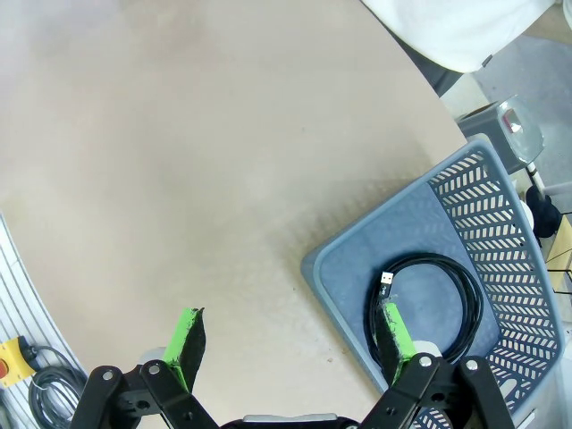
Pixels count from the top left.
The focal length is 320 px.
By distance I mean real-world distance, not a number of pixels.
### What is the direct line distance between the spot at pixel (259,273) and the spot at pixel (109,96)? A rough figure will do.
Looks like 290 mm.

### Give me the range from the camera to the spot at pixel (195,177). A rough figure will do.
The camera is 354 mm from the spot at pixel (195,177).

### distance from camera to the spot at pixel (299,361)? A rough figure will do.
It's about 355 mm away.

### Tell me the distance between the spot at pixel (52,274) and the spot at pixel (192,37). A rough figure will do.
Straight line: 352 mm.

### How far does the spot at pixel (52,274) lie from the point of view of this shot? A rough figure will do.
Somewhere near 320 mm.

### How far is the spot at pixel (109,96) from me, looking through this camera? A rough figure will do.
347 mm from the camera.

